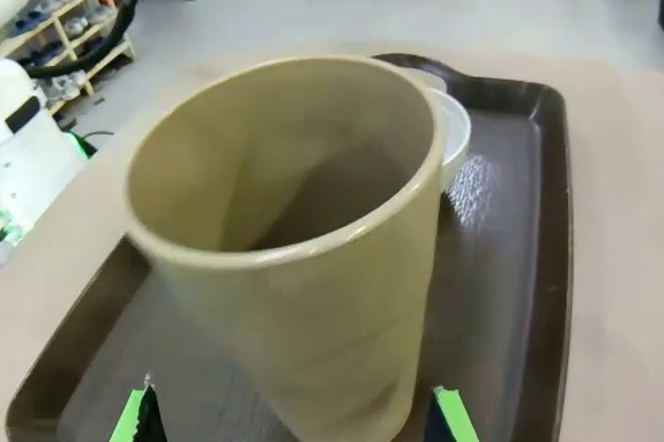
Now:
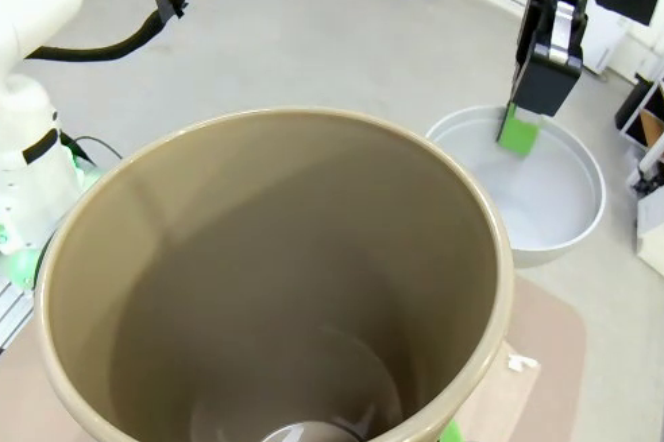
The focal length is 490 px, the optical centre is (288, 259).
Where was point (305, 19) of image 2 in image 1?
[331, 41]
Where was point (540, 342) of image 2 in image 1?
[636, 107]
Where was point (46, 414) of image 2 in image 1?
[13, 335]
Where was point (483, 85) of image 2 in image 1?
[522, 37]
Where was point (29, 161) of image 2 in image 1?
[14, 129]
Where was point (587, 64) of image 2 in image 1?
out of view
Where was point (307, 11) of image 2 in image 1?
[330, 34]
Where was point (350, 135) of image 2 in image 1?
moved
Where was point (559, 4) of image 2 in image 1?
out of view
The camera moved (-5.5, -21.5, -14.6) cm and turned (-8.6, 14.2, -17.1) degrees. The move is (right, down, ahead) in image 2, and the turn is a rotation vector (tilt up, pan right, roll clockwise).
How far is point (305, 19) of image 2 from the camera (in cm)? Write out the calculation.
Same point in image 1: (331, 41)
Lens distortion: too large to triangulate
Depth ≈ 256.4 cm
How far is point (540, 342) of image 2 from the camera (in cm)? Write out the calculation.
Same point in image 1: (636, 107)
Lens distortion: too large to triangulate
Depth ≈ 55.2 cm
